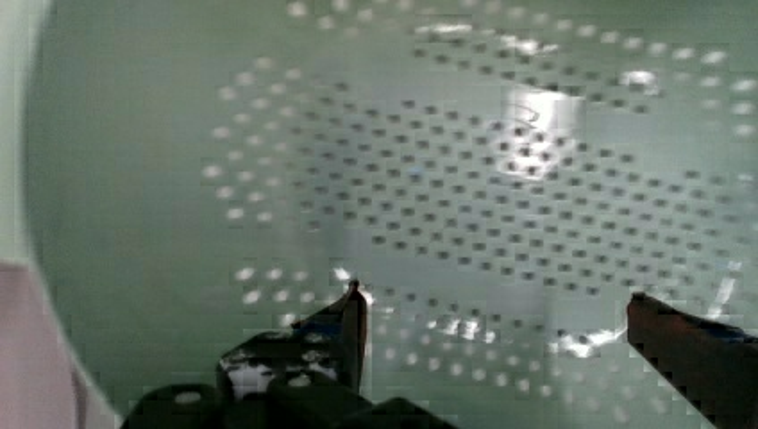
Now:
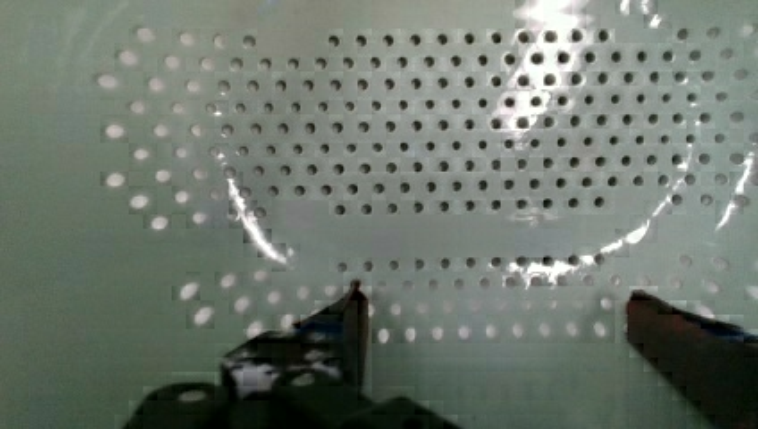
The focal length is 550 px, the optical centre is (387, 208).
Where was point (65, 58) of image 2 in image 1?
out of view
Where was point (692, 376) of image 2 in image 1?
on the gripper
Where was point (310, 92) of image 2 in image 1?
out of view
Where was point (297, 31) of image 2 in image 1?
out of view
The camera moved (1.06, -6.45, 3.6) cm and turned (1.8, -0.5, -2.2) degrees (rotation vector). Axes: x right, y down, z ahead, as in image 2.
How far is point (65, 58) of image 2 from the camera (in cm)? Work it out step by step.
Same point in image 1: out of view, so can't triangulate
Depth by eye ≈ 17.2 cm
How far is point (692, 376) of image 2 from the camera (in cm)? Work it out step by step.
Same point in image 1: it moves with the camera, so can't triangulate
Depth by eye ≈ 13.7 cm
